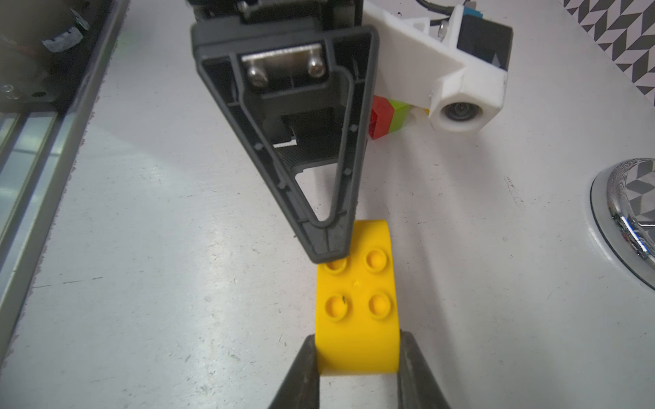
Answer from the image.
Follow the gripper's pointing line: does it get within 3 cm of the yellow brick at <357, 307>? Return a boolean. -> true
